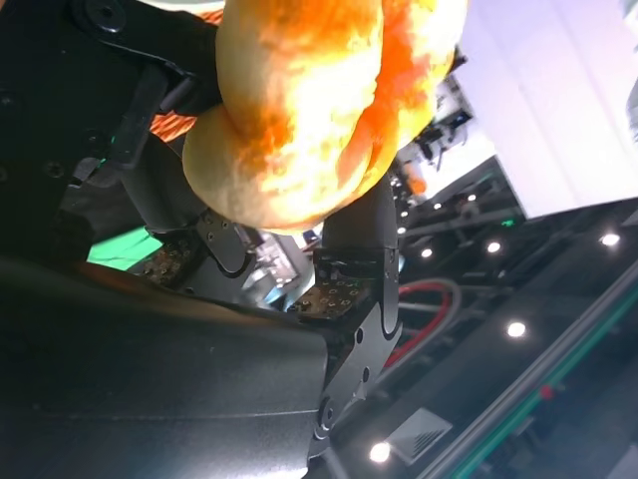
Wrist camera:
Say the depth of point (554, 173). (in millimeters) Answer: About 2493 mm.
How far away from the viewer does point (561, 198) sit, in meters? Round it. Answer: About 2.59 m.
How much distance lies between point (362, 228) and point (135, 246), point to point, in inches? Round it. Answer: About 34 in.
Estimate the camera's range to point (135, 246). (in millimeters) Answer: About 855 mm.
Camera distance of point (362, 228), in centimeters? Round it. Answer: About 11 cm.
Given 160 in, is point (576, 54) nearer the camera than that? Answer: Yep.
